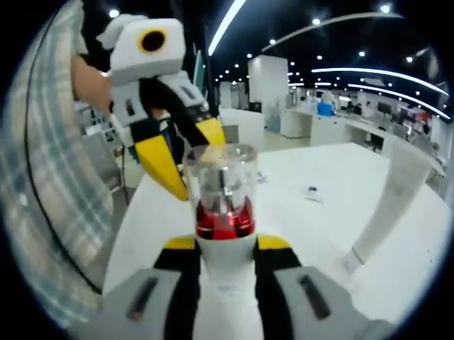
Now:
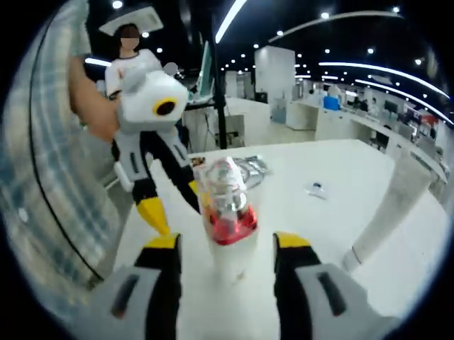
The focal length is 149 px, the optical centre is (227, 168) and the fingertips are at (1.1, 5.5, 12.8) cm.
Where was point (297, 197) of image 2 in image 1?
[292, 202]
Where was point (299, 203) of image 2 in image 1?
[294, 208]
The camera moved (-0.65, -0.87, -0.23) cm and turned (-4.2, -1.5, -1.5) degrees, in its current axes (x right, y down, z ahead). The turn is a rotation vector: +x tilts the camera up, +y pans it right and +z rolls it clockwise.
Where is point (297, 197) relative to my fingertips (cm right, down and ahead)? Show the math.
In image 1: (292, 202)
Lens distortion: small
Corrected for the turn = (292, 202) rotated by (4.2, 1.5, 1.5) degrees = (295, 193)
Shift in y = 193 - 197 = -4 px, too small to triangulate
Depth by eye ~ 29.9 cm
Right of the camera ~ 15.5 cm
Down from the camera ~ 6.3 cm
From the fingertips = (right, down, depth) - fingertips = (15.5, 6.3, 29.9) - (1.1, 5.5, 12.8) = (14.4, 0.8, 17.1) cm
Between the fingers? no
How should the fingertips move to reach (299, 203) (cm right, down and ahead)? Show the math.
In image 1: (294, 208)
Lens distortion: small
Corrected for the turn = (294, 208) rotated by (4.2, 1.5, 1.5) degrees = (297, 199)
Shift in y = 199 - 203 = -4 px, too small to triangulate
Depth by eye ~ 28.1 cm
Right of the camera ~ 15.1 cm
Down from the camera ~ 7.3 cm
From the fingertips = (right, down, depth) - fingertips = (15.1, 7.3, 28.1) - (1.1, 5.5, 12.8) = (14.0, 1.8, 15.3) cm
Between the fingers? no
